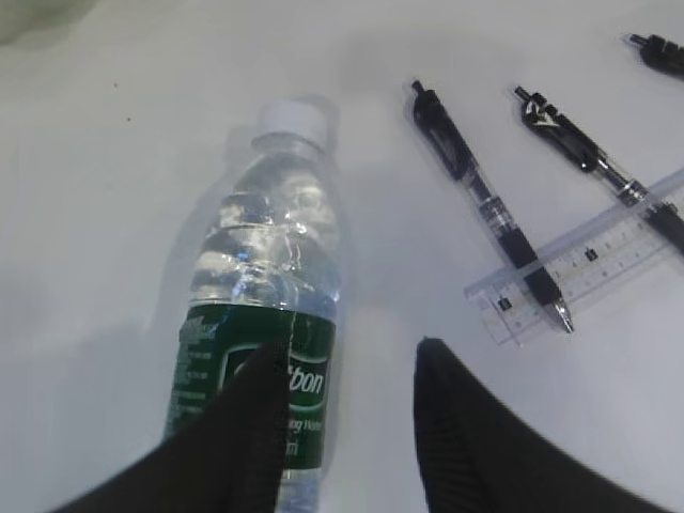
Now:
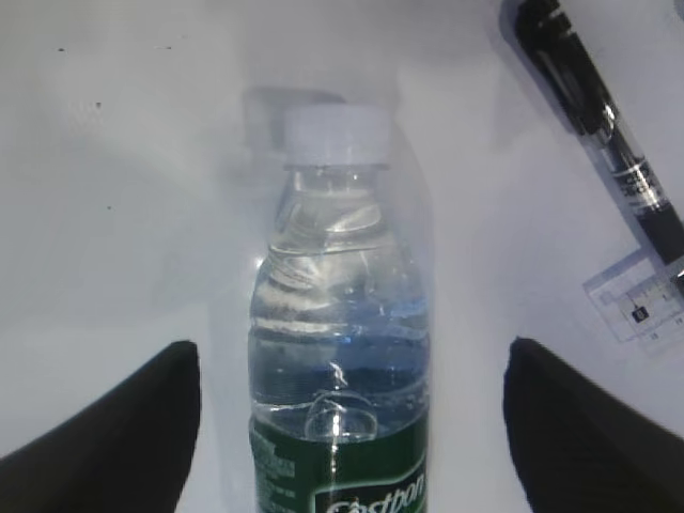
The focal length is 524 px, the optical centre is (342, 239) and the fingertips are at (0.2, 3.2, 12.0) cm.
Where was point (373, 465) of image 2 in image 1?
[282, 331]
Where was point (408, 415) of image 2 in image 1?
[321, 307]
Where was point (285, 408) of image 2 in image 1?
[218, 282]
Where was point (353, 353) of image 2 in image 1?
[282, 242]
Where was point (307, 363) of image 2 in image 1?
[244, 245]
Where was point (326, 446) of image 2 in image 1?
[246, 307]
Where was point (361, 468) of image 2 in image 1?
[272, 331]
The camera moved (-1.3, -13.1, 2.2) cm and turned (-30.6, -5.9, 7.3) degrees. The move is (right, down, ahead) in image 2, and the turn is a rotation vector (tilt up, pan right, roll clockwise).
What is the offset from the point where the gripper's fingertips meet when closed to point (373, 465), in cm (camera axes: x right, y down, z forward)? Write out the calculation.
Same point in image 1: (282, 331)
Lens distortion: small
Corrected for the turn = (282, 331) rotated by (30.6, 5.9, -7.3) degrees = (330, 46)
Shift in y = 46 - 465 = -419 px
Pixels from centre = 46 - 239 = -193 px
Depth = (focal length * move down - pixels from centre * move ahead) / shift = (524 * (-13.1) - (-193) * 2.2) / (-419) = (-6864.4 - (-424.6)) / (-419) = -6439.8 / (-419) = 15.4 cm
Right of the camera = (x - centre x) * depth / focal length = (373 - 342) * 15.4 / 524 = 0.9 cm
Down from the camera = (y - centre y) * depth / focal length = (465 - 239) * 15.4 / 524 = 6.6 cm
Offset = (right, down, depth) - fingertips = (0.9, 6.6, 15.4) - (0.2, 3.2, 12.0) = (0.7, 3.4, 3.4) cm
Between the fingers? no
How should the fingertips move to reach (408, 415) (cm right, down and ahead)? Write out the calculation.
Same point in image 1: (321, 307)
Lens distortion: small
Corrected for the turn = (321, 307) rotated by (30.6, 5.9, -7.3) degrees = (367, 13)
Shift in y = 13 - 415 = -402 px
Pixels from centre = 13 - 239 = -226 px
Depth = (focal length * move down - pixels from centre * move ahead) / shift = (524 * (-13.1) - (-226) * 2.2) / (-402) = (-6864.4 - (-497.2)) / (-402) = -6367.2 / (-402) = 15.8 cm
Right of the camera = (x - centre x) * depth / focal length = (408 - 342) * 15.8 / 524 = 2.0 cm
Down from the camera = (y - centre y) * depth / focal length = (415 - 239) * 15.8 / 524 = 5.3 cm
Offset = (right, down, depth) - fingertips = (2.0, 5.3, 15.8) - (0.2, 3.2, 12.0) = (1.8, 2.1, 3.8) cm
Between the fingers? no
